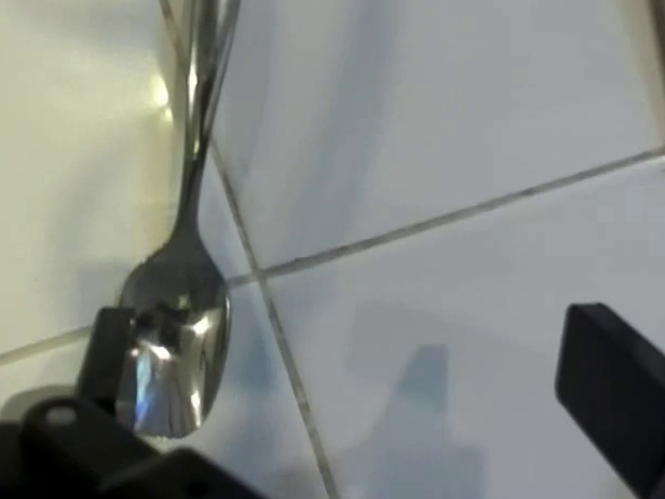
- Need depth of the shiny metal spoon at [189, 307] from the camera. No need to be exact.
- 20 cm
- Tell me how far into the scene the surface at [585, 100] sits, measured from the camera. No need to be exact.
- 21 cm
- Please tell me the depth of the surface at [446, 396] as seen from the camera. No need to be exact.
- 22 cm
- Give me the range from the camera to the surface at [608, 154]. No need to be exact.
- 21 cm
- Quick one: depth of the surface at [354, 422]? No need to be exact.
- 22 cm
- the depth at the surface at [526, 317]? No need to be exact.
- 22 cm
